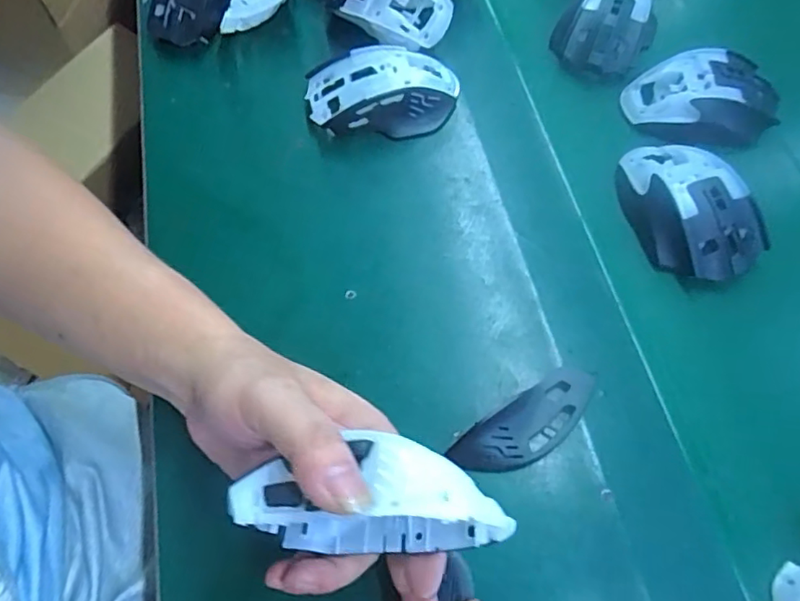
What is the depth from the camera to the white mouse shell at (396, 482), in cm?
24.1
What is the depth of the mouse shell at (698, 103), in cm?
44.5
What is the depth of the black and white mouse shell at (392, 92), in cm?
43.2
